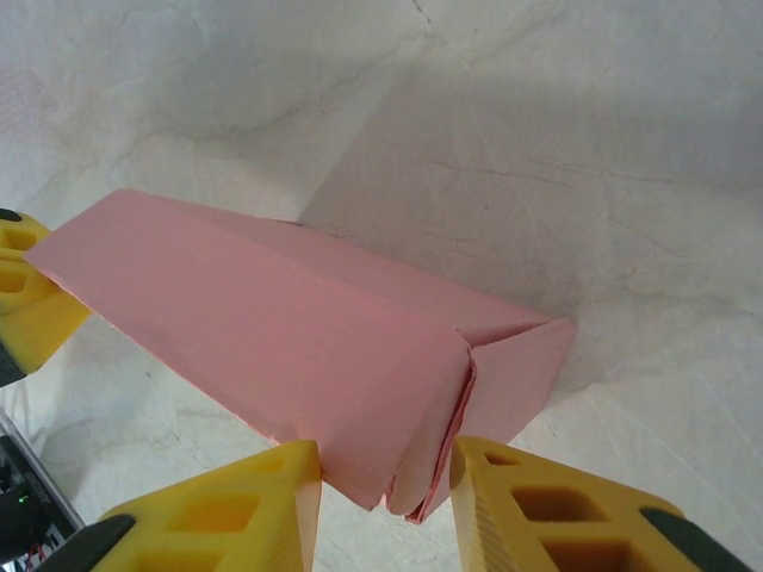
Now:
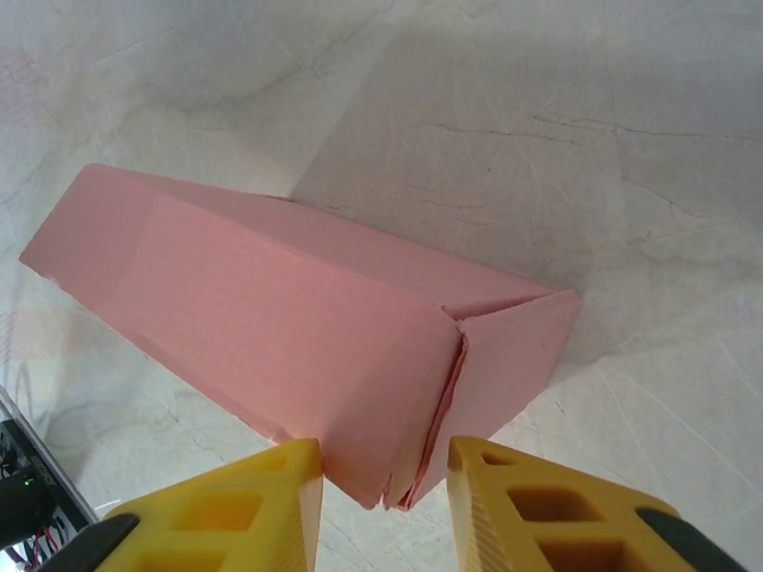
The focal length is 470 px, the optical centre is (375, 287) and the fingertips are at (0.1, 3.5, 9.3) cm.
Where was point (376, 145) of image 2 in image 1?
[379, 179]
